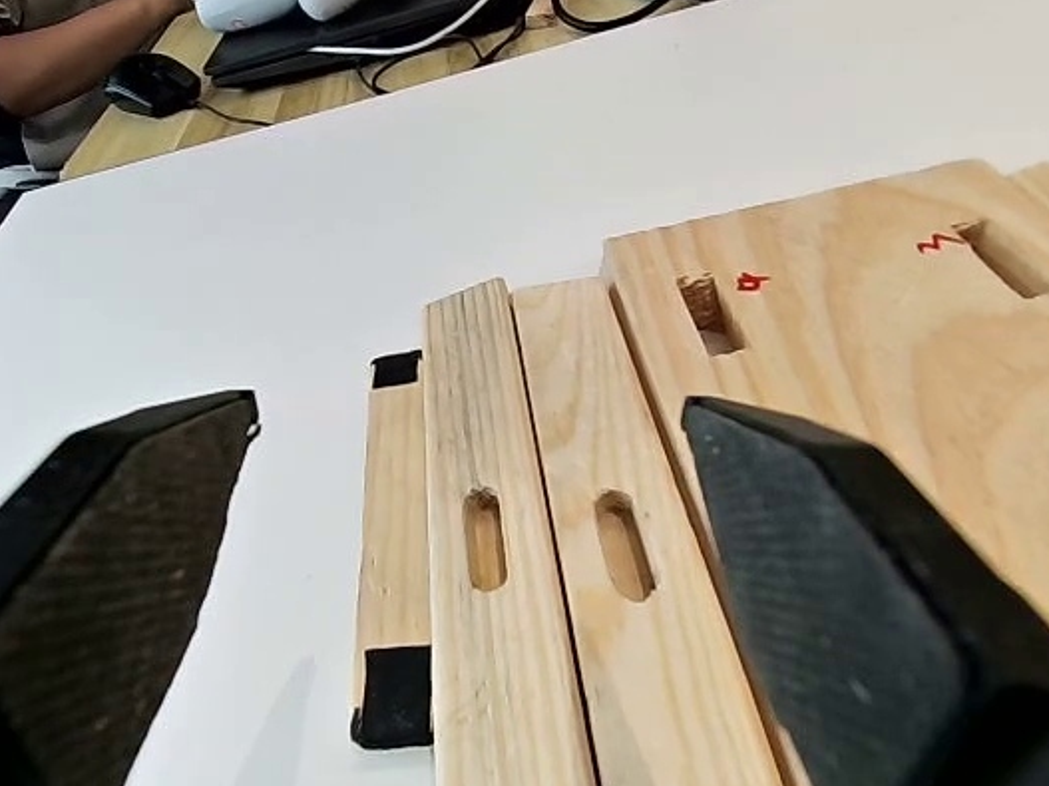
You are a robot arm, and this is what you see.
Next: overall length of the thin crossbar @ 397,556. I need it in cm. Answer in a sentence.
=> I'd guess 13.1 centimetres.
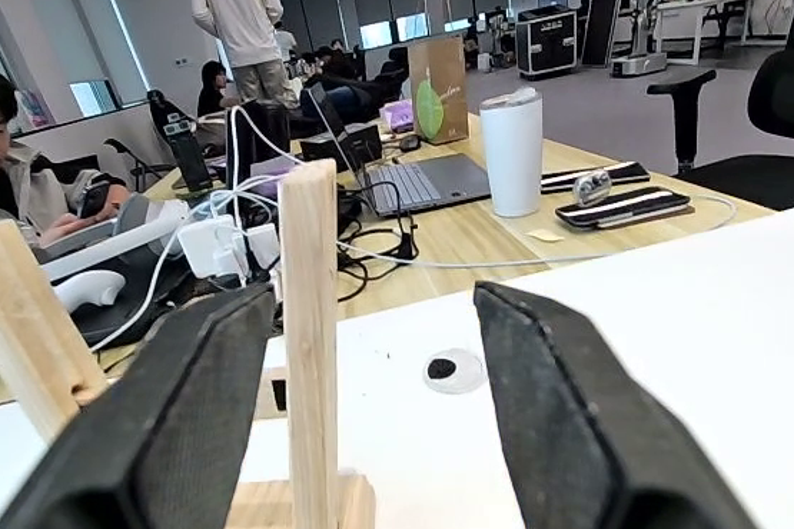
Next: overall length of the white tumbler @ 511,150. I need it in cm. Answer in a sentence.
=> I'd guess 18.0 centimetres.
